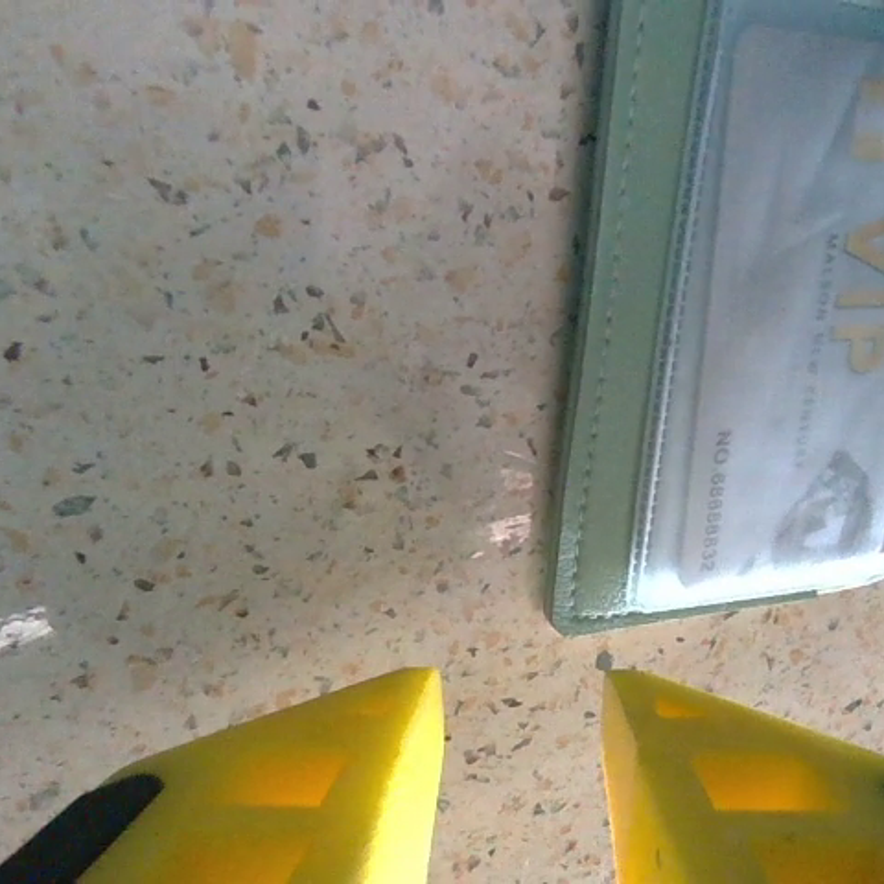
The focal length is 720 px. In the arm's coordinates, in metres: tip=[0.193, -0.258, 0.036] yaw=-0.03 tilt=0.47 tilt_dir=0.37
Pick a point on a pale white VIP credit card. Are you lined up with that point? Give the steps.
Pale white VIP credit card: pixel (862, 142)
Going straight down, the gripper lands at: (453, 608)
Offset right in the picture ~ 0.067 m
Offset up in the picture ~ 0.072 m
Picture right, in the arm's axes = (cos(yaw), sin(yaw)) = (cos(-0.03), sin(-0.03)) = (1.000, -0.030)
Picture up, in the arm's axes = (-sin(yaw), cos(yaw)) = (0.030, 1.000)
Move = offset right * picture right + offset up * picture up = 0.067 * (1.000, -0.030) + 0.072 * (0.030, 1.000) = (0.069, 0.070) m
Goal = tip + move = (0.193, -0.258) + (0.069, 0.070) = (0.262, -0.188) m
Length of the move = sqrt(0.069**2 + 0.070**2) = 0.098 m
Lined up (within 0.02 m)? 0.098 >= 0.02, so no
